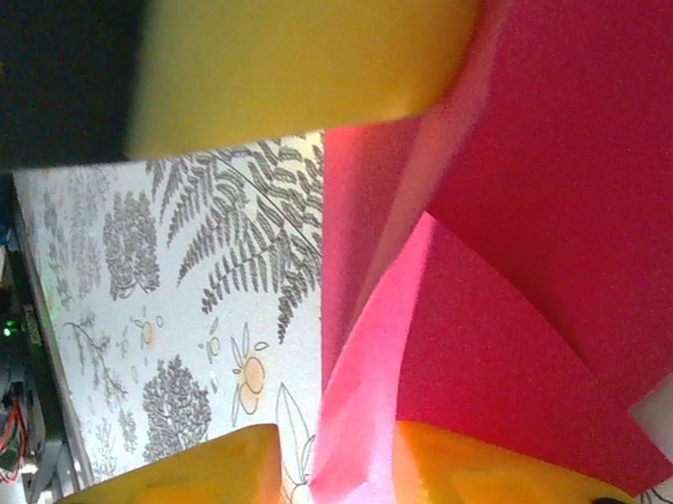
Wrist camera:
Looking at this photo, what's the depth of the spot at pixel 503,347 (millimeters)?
Around 83 mm.
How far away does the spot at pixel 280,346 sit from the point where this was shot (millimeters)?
Around 140 mm.
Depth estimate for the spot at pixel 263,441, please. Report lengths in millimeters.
Around 80 mm.
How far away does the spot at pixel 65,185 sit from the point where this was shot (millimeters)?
Around 319 mm.
